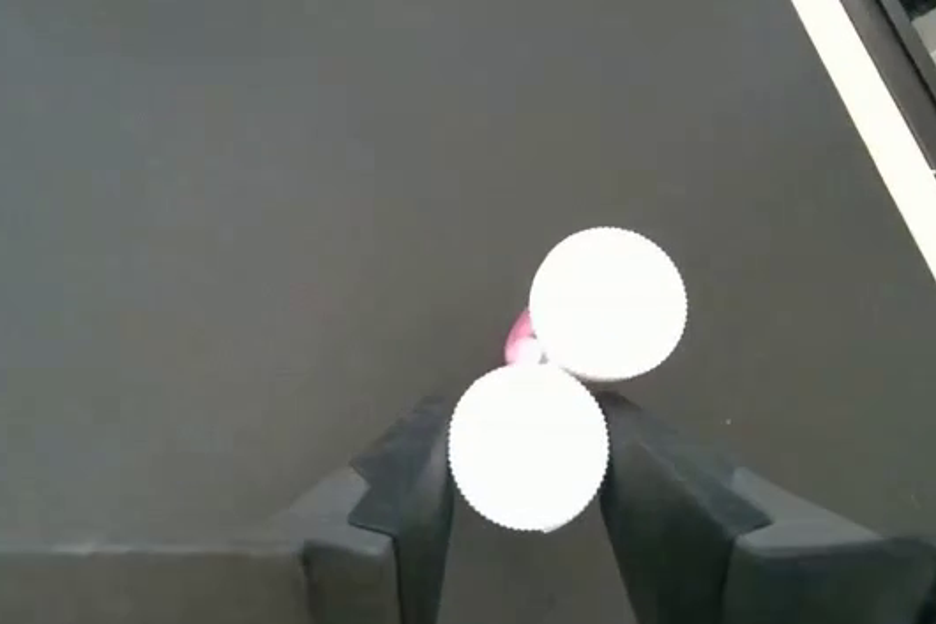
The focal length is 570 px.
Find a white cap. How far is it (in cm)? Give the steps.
Position in the image: (527, 435)
Endpoints: (528, 363), (528, 529)
Size in the image = 529 − 363 = 166 px
Real size ≈ 2.6 cm
Depth = focal length × real size / size in the image = 570 × 2.6 / 166 = 8.9 cm
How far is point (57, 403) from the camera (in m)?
0.146
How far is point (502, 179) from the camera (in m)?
0.168
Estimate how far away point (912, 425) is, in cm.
16.1
